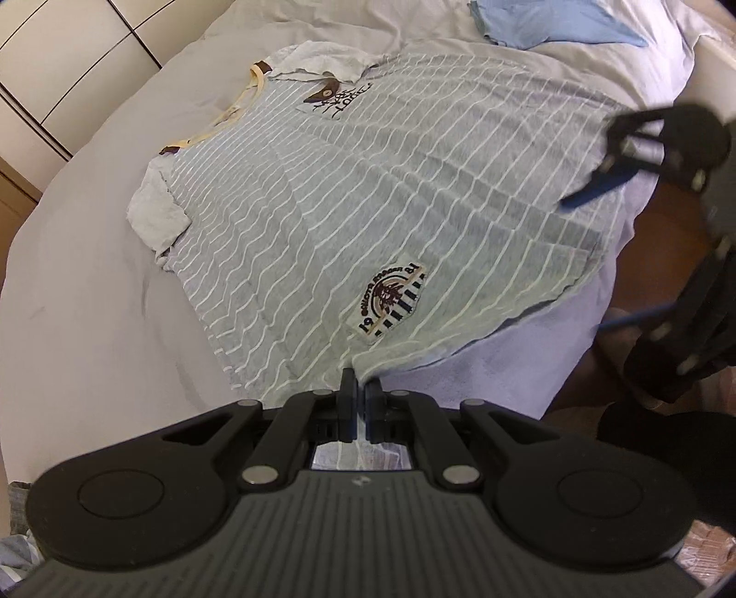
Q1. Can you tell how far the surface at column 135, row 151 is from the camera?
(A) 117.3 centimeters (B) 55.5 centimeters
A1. B

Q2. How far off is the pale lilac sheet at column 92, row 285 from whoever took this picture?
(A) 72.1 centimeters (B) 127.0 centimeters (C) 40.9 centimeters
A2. C

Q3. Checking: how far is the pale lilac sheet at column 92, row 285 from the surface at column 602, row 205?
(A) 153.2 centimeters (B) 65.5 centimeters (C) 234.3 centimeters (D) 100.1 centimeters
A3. B

